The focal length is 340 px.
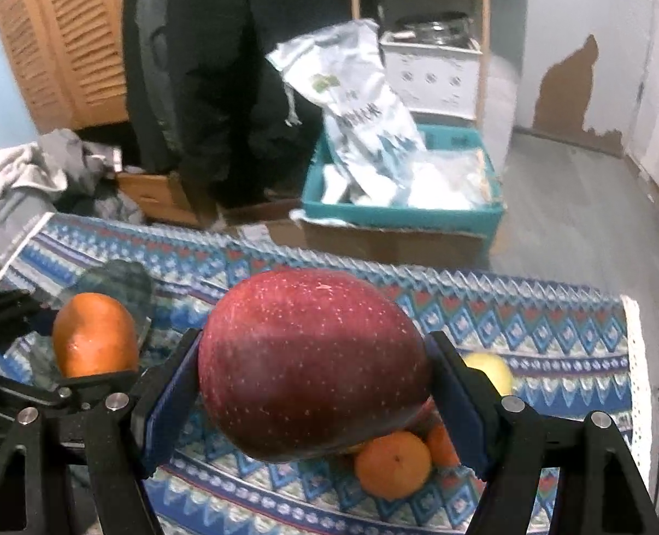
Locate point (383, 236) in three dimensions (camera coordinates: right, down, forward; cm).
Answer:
(9.3, -5.4, 57.4)

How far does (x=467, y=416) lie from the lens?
7.4 cm

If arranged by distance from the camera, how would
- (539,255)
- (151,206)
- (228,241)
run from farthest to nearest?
1. (151,206)
2. (539,255)
3. (228,241)

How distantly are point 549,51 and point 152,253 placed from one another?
161.8 centimetres

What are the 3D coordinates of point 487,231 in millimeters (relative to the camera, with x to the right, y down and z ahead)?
(271, -58, 531)

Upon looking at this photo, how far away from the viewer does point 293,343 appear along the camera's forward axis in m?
0.081

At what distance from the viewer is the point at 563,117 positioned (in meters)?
1.203

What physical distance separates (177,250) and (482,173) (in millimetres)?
487

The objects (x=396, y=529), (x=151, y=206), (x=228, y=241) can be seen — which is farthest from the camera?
(x=151, y=206)

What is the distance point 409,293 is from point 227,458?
0.888 feet

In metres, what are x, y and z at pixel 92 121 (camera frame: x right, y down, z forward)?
(-0.739, -0.448, 0.789)

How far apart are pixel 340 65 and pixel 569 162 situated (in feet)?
4.028

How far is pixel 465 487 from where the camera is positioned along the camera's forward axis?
0.258m

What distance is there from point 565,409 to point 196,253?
52.7 centimetres

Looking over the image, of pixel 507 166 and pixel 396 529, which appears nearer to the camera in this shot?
pixel 396 529

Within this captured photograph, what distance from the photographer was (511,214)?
99.6 centimetres

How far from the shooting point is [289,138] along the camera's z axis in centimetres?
64.7

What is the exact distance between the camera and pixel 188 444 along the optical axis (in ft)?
0.958

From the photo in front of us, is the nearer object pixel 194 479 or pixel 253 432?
pixel 253 432

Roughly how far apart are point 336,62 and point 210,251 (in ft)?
1.292

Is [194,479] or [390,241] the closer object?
[194,479]

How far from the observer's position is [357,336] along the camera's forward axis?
87 mm

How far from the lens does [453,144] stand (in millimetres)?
675
